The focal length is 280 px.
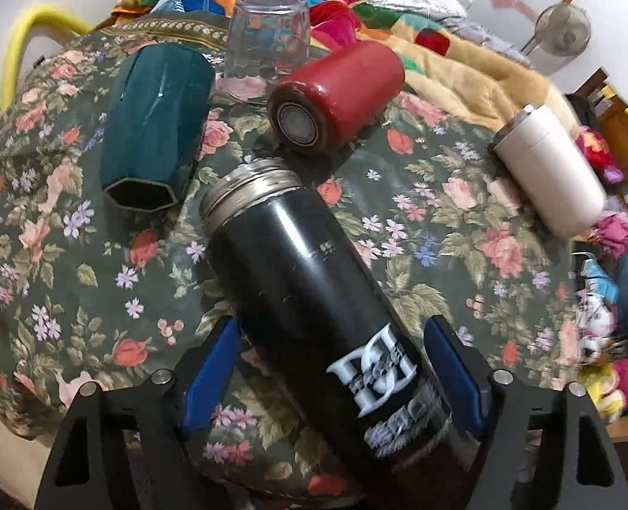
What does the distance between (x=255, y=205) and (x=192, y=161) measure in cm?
7.3

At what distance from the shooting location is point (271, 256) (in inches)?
4.12

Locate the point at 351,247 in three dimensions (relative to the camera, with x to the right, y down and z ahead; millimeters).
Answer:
(16, -3, 118)

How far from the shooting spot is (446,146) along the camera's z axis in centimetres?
23.4

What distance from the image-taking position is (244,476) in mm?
117

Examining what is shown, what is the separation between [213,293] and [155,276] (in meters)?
0.04

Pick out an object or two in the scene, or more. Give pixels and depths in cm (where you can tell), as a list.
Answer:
- black flask (318, 298): 10.1 cm
- red cup (337, 95): 14.5 cm
- floral cloth (56, 270)
- patchwork blanket (447, 40): 47.7 cm
- white cup (549, 169): 19.2 cm
- teal hexagonal cup (152, 128): 11.4 cm

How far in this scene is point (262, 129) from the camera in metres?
0.19

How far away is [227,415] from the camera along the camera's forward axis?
12.7 centimetres

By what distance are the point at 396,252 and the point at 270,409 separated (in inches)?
4.91

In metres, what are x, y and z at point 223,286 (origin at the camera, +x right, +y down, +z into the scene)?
(-0.040, 0.014, 0.120)

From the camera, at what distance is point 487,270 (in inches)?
7.76

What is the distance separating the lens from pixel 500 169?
246 millimetres

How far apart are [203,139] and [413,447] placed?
8.53 inches

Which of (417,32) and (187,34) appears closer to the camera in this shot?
(187,34)

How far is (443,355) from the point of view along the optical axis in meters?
0.09

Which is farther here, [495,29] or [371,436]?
[495,29]

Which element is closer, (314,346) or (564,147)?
(314,346)
